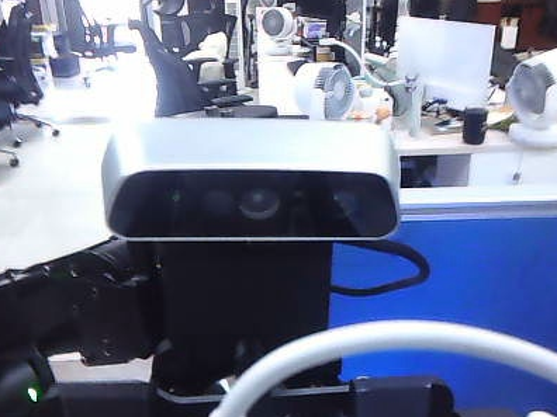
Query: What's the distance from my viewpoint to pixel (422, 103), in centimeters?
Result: Close to 250.6 cm.
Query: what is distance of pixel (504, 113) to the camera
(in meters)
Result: Maybe 2.350 m.
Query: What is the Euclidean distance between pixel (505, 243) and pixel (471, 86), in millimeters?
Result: About 1863 mm apart.
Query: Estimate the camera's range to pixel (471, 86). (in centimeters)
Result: The depth is 235.6 cm.
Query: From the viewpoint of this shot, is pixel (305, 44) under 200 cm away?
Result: No.
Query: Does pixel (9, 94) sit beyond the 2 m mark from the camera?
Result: Yes.
